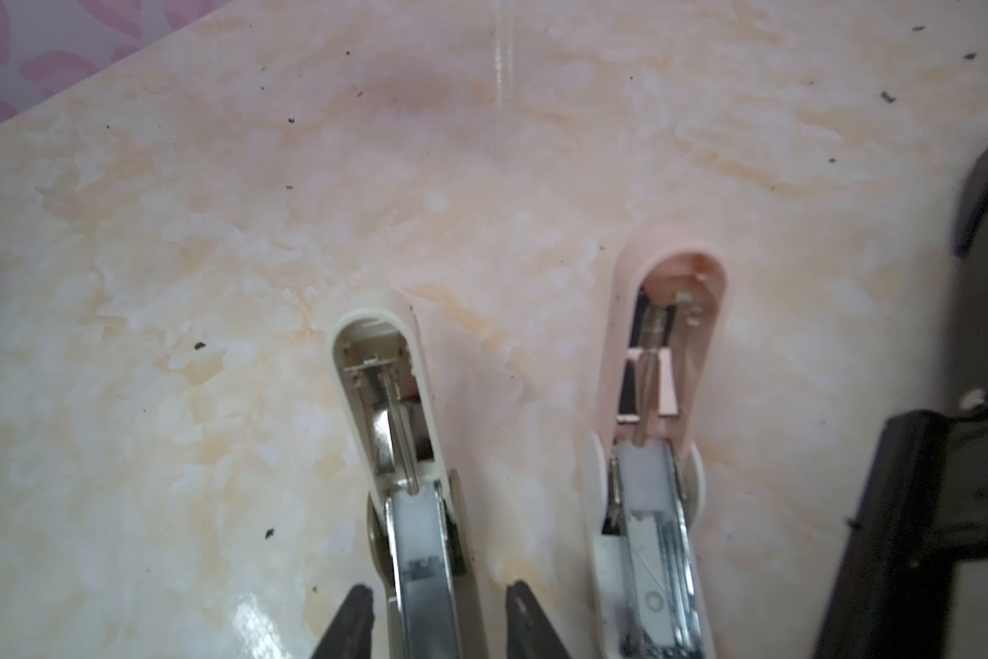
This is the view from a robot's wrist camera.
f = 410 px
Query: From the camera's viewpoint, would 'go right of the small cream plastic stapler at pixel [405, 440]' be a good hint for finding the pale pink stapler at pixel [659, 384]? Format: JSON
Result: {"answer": "yes"}
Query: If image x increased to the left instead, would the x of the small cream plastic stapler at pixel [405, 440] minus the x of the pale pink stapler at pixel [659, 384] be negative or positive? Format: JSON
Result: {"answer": "positive"}
